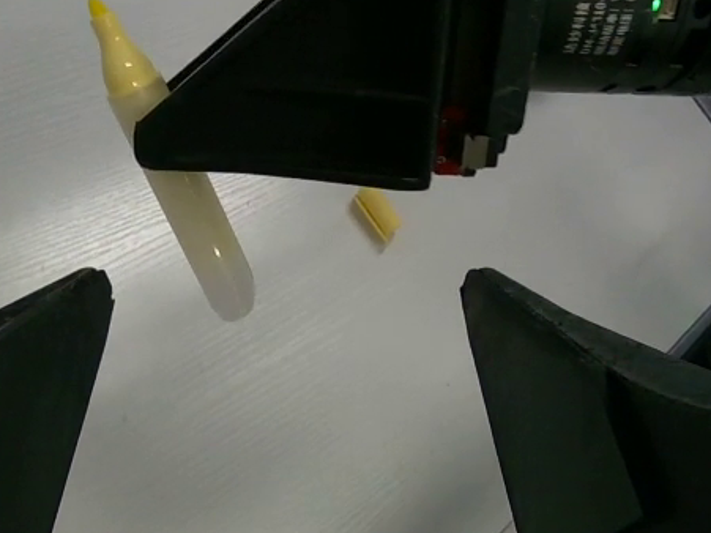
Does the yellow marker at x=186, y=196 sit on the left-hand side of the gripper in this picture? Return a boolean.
true
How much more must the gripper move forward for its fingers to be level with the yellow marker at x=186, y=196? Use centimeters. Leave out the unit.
3.3
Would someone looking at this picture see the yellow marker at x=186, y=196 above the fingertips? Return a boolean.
true
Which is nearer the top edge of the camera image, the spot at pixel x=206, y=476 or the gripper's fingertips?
the gripper's fingertips
